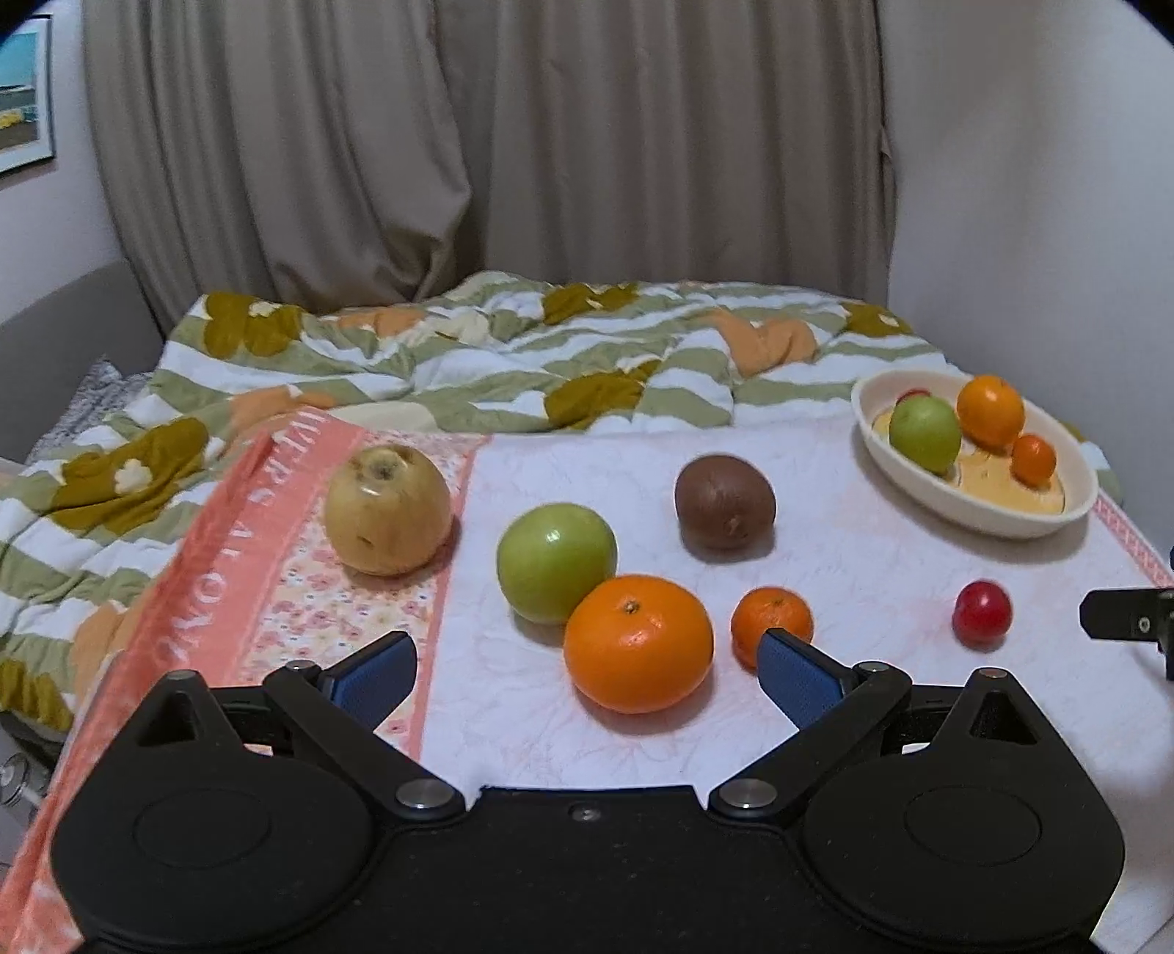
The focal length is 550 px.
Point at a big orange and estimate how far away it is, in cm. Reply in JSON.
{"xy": [637, 643], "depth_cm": 19.4}
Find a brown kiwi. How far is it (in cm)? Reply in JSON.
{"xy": [723, 494], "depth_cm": 26.6}
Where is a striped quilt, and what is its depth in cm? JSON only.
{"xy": [144, 468], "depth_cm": 70.1}
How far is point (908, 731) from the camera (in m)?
0.086
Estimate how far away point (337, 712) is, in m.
0.081
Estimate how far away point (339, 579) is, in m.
0.285
